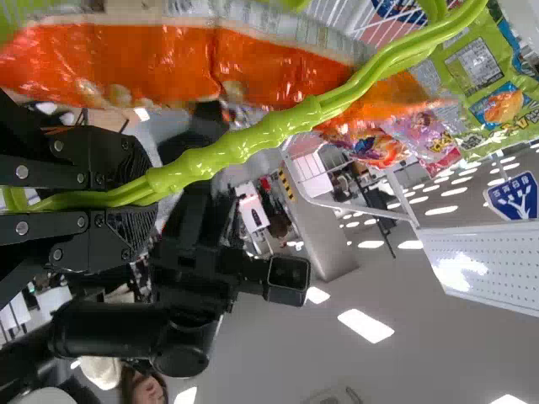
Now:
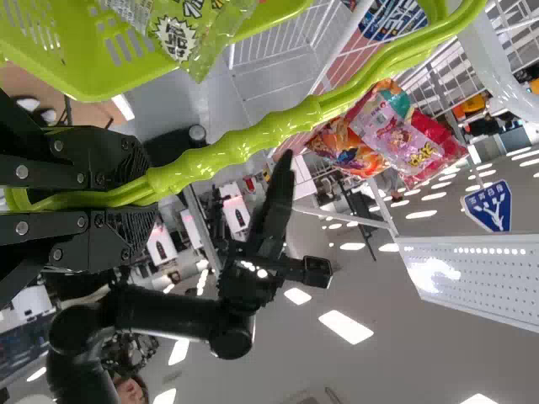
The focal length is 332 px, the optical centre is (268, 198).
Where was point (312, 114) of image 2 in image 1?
moved
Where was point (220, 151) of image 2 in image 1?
moved
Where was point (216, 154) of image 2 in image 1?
moved
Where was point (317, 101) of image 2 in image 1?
moved
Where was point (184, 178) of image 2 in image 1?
moved
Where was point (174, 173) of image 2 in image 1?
moved
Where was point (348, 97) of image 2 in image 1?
moved
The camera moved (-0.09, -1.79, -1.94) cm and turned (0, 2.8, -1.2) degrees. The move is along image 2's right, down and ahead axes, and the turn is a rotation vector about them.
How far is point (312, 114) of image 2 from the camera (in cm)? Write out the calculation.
Same point in image 1: it moved, so can't triangulate
Estimated depth: about 16.8 cm
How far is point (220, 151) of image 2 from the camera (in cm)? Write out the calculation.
Same point in image 1: it moved, so can't triangulate
Estimated depth: about 16.7 cm
